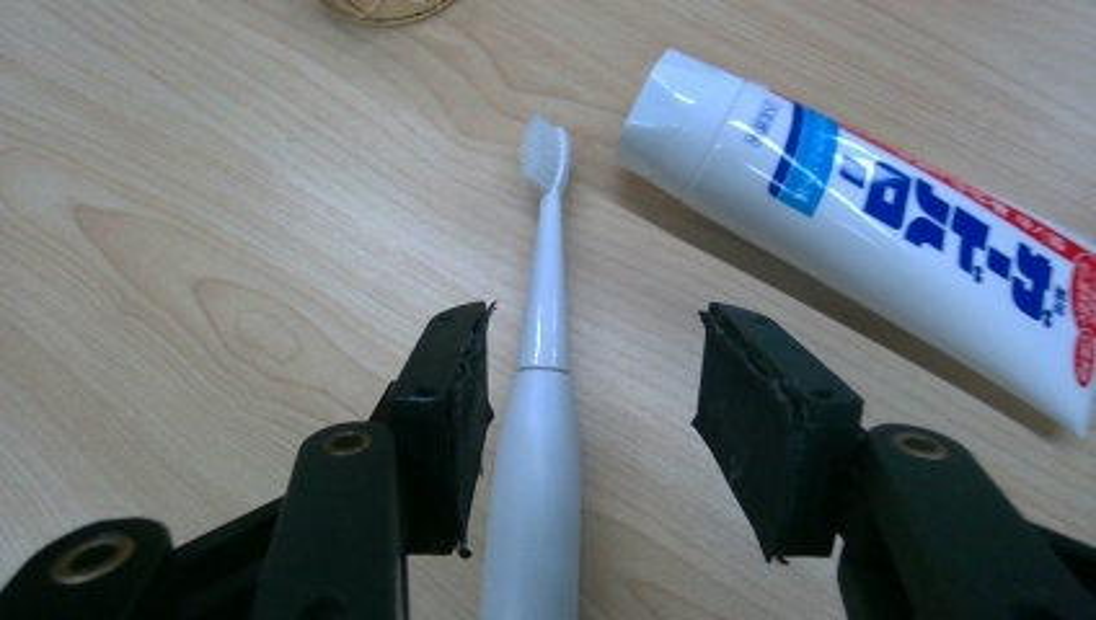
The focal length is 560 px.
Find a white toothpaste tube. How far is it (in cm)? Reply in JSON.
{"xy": [965, 267], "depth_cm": 15.2}
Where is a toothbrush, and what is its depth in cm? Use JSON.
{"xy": [533, 525], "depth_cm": 13.9}
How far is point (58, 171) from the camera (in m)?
0.201
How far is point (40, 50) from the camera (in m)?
0.217
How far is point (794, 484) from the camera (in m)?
0.071
